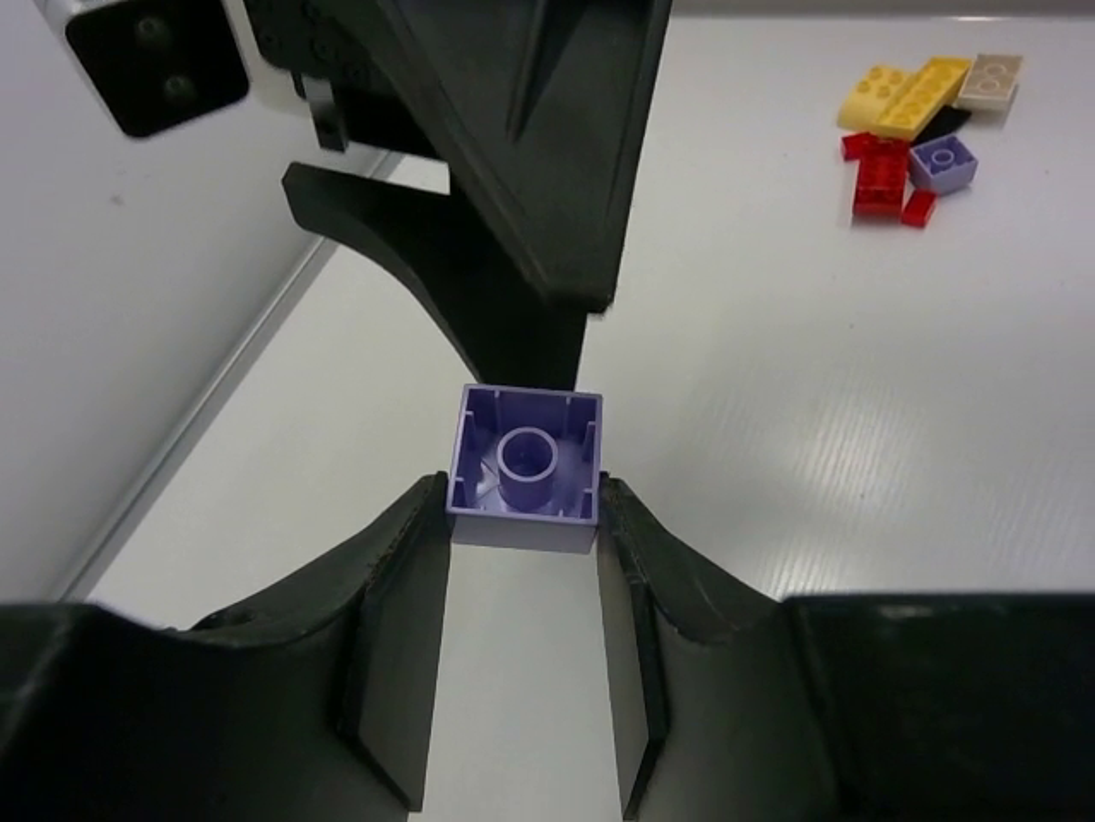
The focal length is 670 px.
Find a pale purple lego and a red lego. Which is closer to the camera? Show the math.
Pale purple lego: pixel (526, 454), depth ≈ 14.9 cm
Red lego: pixel (921, 204), depth ≈ 45.5 cm
Comparison: 14.9 < 45.5
Closer to the camera: pale purple lego
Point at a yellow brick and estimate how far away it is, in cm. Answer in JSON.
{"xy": [883, 81], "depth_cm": 50.6}
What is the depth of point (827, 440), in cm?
40.3
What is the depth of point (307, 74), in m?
0.18
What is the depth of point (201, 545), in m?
0.51
